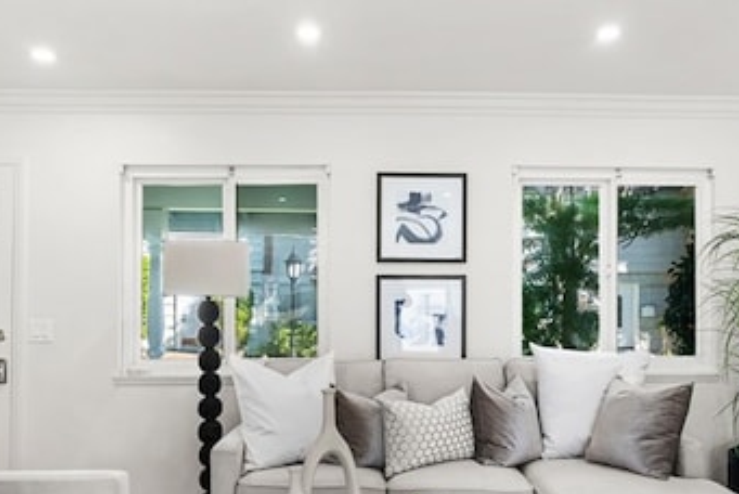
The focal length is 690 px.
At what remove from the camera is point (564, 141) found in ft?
13.3

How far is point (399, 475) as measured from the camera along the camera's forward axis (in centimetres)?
303

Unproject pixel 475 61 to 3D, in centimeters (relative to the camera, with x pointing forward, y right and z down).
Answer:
(352, 54, -92)

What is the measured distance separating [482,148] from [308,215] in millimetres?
1090

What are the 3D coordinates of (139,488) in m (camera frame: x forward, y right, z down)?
(3.93, -1.30, 1.38)

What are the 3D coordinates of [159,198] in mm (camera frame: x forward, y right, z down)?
(4236, -1230, -275)

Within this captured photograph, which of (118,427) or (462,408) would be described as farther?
(118,427)

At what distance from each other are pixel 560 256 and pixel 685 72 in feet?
3.93

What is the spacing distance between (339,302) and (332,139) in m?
0.94

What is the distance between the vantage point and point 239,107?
412 centimetres

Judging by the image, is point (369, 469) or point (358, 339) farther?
point (358, 339)

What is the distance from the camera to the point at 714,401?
3.85 metres

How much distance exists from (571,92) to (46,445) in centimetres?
359

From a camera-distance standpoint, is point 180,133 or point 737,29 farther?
point 180,133

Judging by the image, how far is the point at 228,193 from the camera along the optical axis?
4171 millimetres

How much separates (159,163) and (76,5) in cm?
126

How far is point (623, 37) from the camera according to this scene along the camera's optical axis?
10.4 ft

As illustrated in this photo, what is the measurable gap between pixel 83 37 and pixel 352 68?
4.09ft

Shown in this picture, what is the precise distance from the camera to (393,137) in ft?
13.4

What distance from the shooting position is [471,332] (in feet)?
13.0

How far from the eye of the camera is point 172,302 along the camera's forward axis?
418 cm
